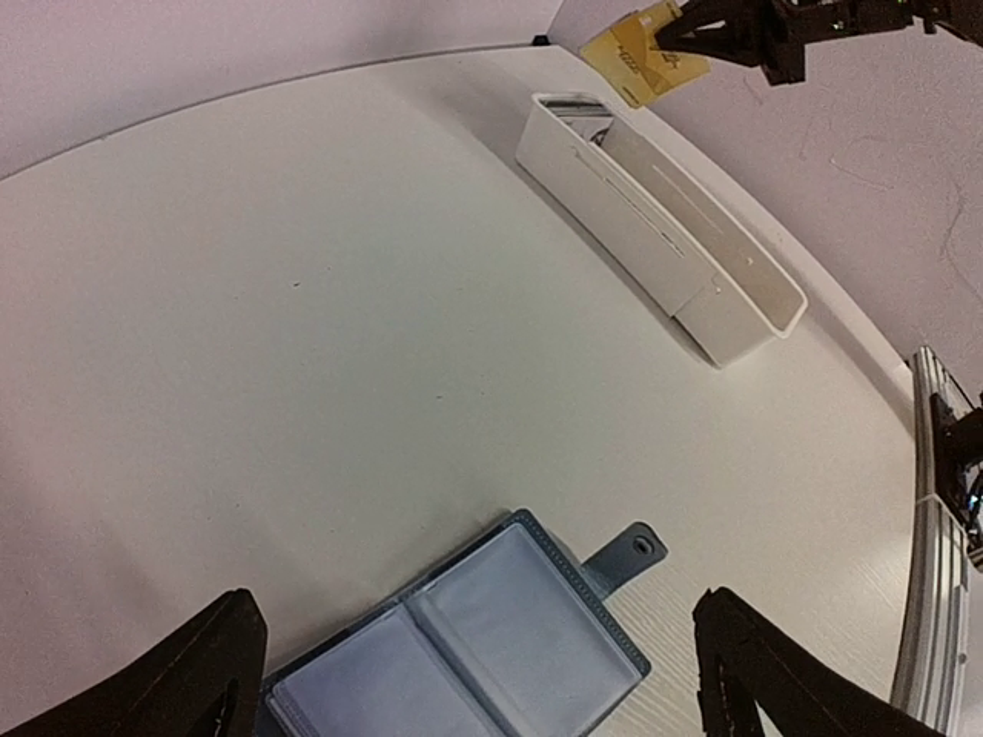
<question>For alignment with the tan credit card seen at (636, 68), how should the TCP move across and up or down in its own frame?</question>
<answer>right 12.3 cm, then up 14.2 cm</answer>
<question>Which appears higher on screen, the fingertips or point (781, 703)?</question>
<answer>the fingertips</answer>
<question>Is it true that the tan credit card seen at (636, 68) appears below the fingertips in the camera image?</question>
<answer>no</answer>
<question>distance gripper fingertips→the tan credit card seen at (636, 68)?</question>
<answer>39.8 cm</answer>
